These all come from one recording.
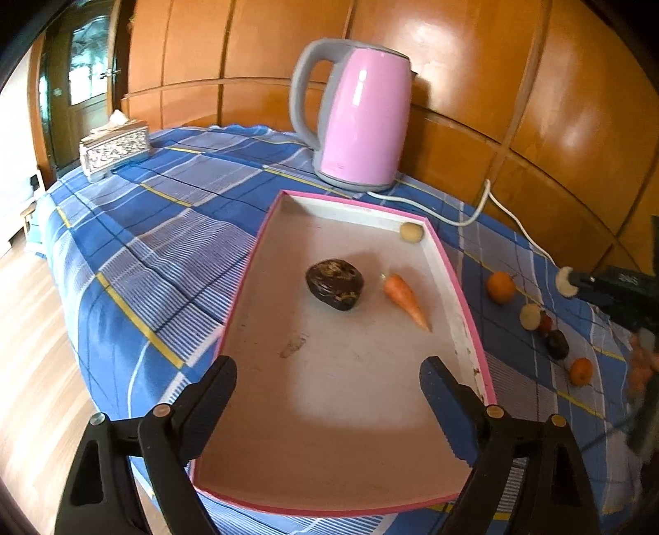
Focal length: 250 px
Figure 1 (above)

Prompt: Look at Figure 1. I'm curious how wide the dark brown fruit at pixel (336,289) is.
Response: 4.8 cm

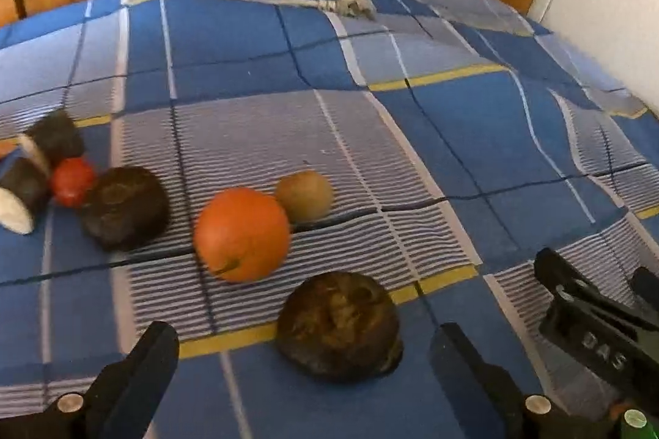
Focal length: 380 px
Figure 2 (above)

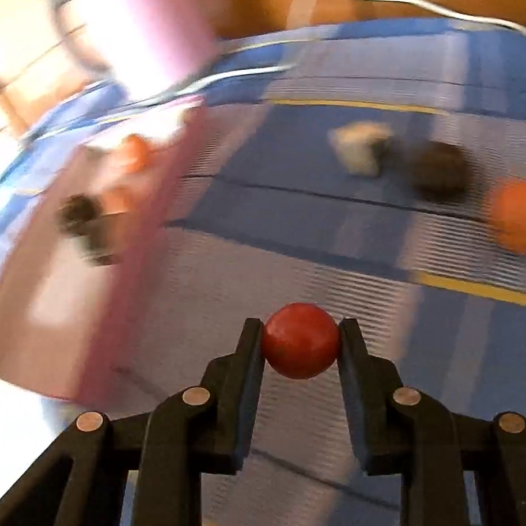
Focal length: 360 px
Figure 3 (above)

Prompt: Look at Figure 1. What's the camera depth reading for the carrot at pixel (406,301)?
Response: 21.5 cm or so.

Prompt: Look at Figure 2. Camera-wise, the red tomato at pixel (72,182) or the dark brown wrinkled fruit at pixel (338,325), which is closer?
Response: The dark brown wrinkled fruit is nearer.

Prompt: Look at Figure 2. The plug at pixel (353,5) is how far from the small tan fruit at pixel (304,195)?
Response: I get 24.2 cm.

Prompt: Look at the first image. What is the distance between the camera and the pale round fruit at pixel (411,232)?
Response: Somewhere near 29.4 cm.

